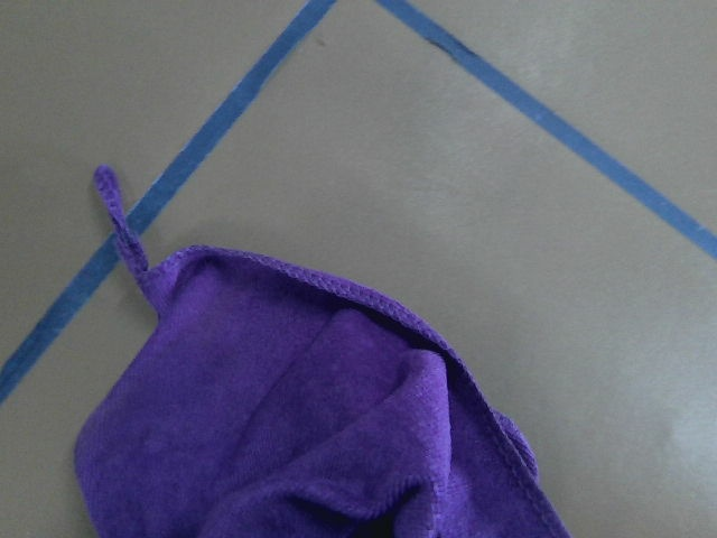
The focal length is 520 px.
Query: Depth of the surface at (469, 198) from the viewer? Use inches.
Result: 9.5 inches
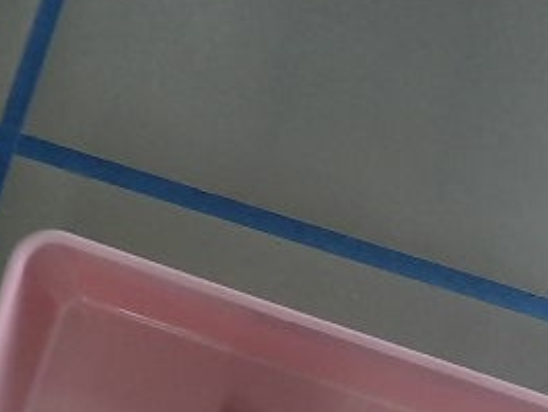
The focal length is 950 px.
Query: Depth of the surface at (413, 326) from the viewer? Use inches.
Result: 17.3 inches
